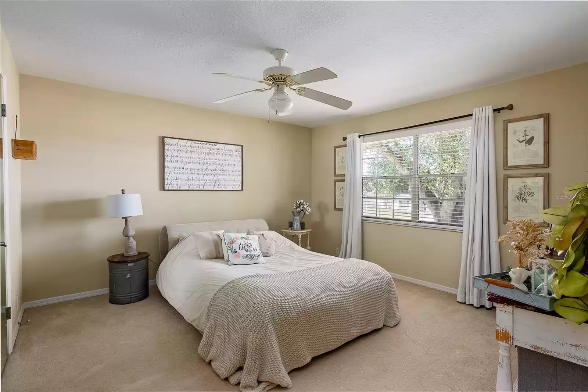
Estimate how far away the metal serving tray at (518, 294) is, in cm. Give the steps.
Endpoints: (473, 276), (554, 302)
Physical size ≈ 30.5 cm
Size in pixels = √((554 − 473)² + (302 − 276)²) = 85 px
Focal length ≈ 310 px
Distance = focal length × physical size / size in pixels = 310 × 30.5 / 85 = 111.2 cm
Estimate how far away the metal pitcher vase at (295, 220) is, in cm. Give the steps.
Endpoints: (295, 210), (296, 230)
Physical size ≈ 33.3 cm
Size in pixels = √((296 − 295)² + (230 − 210)²) = 20 px
Distance = focal length × physical size / size in pixels = 310 × 33.3 / 20 = 516.1 cm
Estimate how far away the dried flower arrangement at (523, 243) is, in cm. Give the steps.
Endpoints: (510, 220), (540, 257)
Physical size ≈ 20.1 cm
Size in pixels = √((540 − 510)² + (257 − 220)²) = 48 px
Distance = focal length × physical size / size in pixels = 310 × 20.1 / 48 = 129.8 cm
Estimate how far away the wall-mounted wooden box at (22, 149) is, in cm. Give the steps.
Endpoints: (11, 149), (36, 149)
Physical size ≈ 21.3 cm
Size in pixels = 36 − 11 = 25 px
Distance = focal length × physical size / size in pixels = 310 × 21.3 / 25 = 264.1 cm
